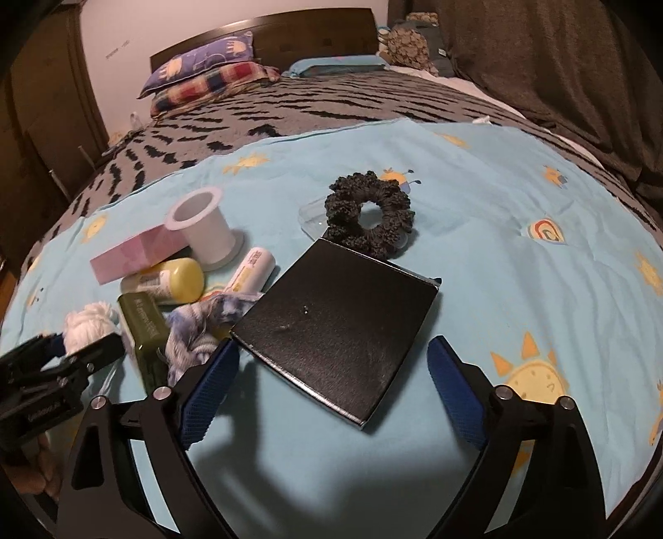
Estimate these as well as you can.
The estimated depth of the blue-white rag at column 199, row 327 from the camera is 103 millimeters.
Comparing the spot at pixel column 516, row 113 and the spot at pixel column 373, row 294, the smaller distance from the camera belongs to the spot at pixel column 373, row 294.
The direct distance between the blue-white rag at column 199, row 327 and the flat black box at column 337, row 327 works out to 63 millimeters.
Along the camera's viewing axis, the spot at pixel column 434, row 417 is 90 millimeters out.
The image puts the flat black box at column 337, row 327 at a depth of 104 millimeters.
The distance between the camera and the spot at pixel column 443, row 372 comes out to 88 millimeters.
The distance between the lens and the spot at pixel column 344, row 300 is 112 millimeters.
